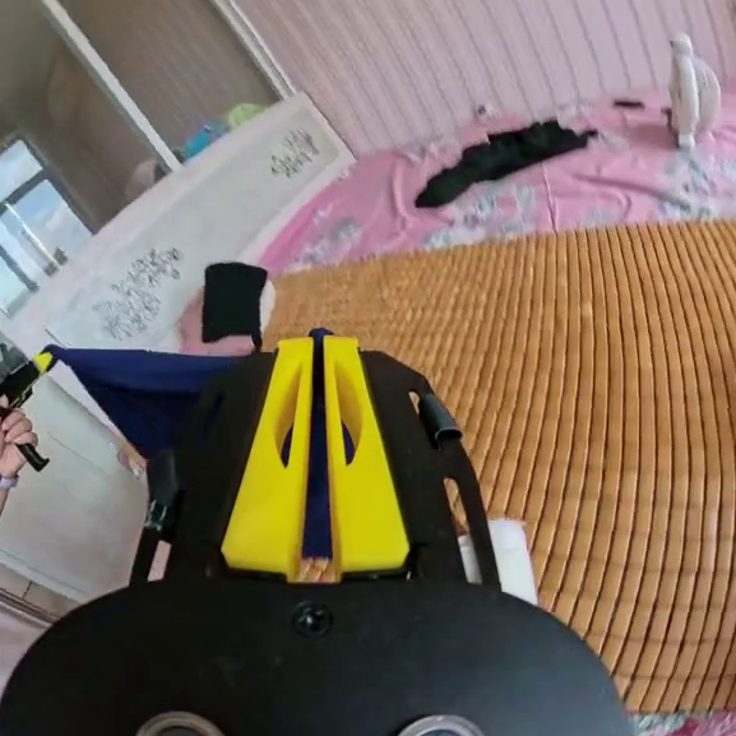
How far is the spot at pixel column 429, row 223 from me, looking through this camera, in metres?
Answer:
approx. 1.086 m
How far off is the spot at pixel column 142, row 304 from whoever took this picture, in metres?
Answer:
approx. 1.188 m
Distance of the spot at pixel column 515, row 193 from the lens, in metres?
Answer:
approx. 0.968 m
